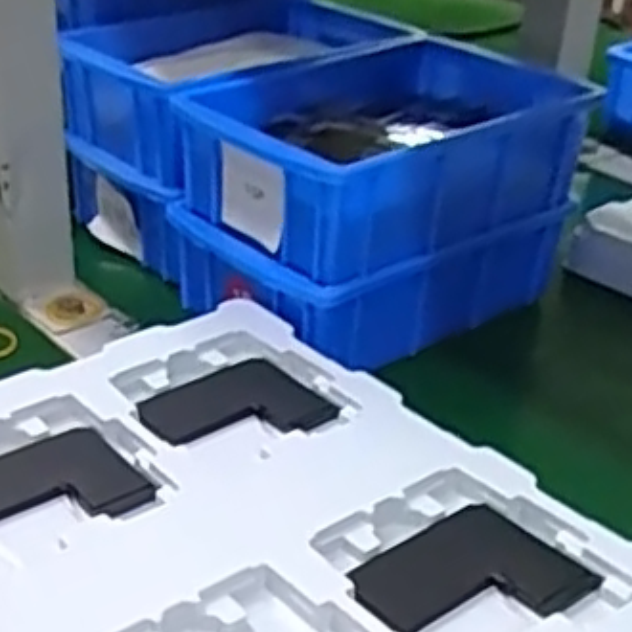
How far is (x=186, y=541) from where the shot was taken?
0.40 metres

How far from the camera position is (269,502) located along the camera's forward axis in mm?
423

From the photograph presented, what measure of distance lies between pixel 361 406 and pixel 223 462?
75 mm

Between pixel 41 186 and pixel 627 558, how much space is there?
40.3cm

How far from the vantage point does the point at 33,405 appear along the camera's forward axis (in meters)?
0.47

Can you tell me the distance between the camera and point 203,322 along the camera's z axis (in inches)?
21.27

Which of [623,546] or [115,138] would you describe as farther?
[115,138]

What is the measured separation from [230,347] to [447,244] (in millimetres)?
126

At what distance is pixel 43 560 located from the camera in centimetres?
38.4

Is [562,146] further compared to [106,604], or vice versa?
[562,146]

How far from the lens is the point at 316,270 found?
0.53 metres

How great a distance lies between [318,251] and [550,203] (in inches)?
6.36

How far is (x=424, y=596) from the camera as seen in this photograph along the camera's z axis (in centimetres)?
39.4

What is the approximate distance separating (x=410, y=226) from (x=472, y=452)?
134 mm

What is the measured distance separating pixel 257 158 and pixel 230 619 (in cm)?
23.7

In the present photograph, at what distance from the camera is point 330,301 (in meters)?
0.54

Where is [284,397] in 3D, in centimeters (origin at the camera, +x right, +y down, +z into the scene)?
(-1.5, 3.8, 50.5)

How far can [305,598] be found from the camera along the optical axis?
38.1cm

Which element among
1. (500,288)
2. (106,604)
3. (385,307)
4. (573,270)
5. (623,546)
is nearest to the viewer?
(106,604)

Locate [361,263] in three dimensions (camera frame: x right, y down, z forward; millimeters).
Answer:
(21, -25, 537)

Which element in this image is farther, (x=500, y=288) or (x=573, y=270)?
(x=573, y=270)

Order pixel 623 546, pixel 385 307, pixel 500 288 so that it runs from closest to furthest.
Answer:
pixel 623 546 → pixel 385 307 → pixel 500 288

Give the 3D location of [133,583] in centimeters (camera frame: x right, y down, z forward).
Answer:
(-6.5, 9.5, 37.4)
